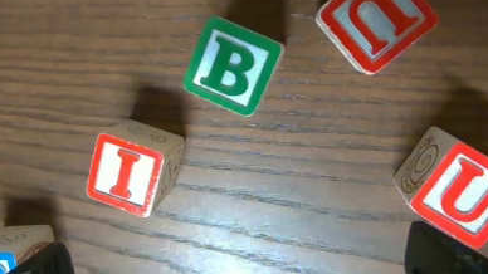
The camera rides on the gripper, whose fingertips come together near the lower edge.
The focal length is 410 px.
> pointing line of jaws within 4 centimetres of the green cube at x=237, y=55
yes
